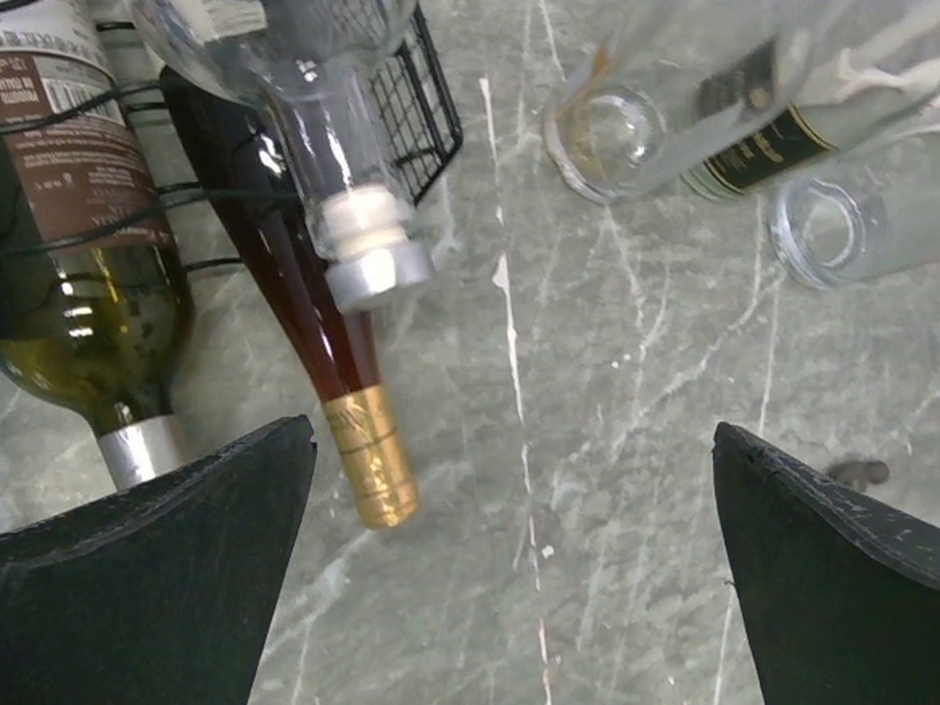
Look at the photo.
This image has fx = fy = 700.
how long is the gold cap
62 mm

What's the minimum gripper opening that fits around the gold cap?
27 mm

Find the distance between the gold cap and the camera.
312 mm

